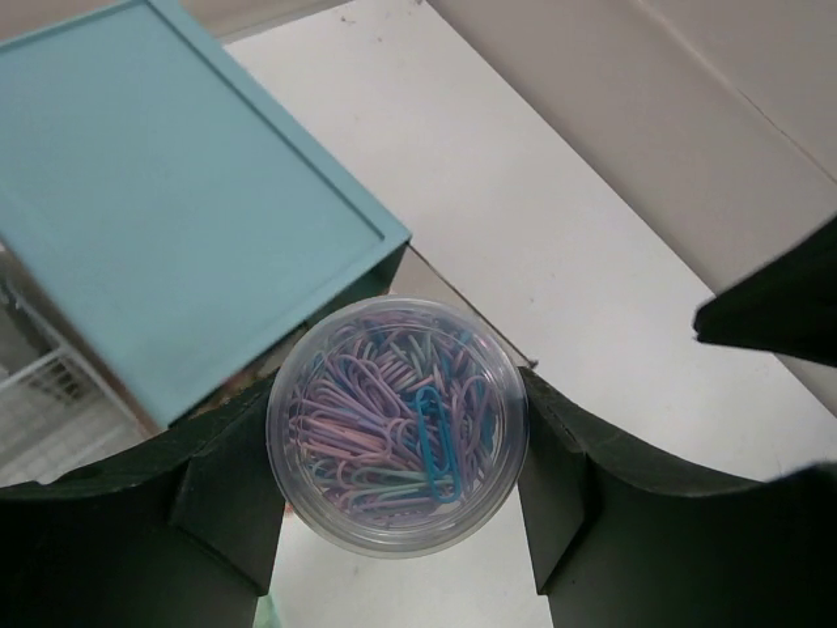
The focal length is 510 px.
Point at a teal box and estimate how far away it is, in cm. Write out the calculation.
Location: (178, 216)
Edge pixels: (47, 295), (271, 98)
Apparent size = sqrt((271 - 47)^2 + (295 - 98)^2) = 298 px
True size ≈ 16.4 cm
Distance from the camera = focal length * true size / apparent size = 510 * 16.4 / 298 = 28.1 cm
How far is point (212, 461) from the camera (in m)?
0.087
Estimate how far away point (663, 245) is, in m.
0.542
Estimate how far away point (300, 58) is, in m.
0.524
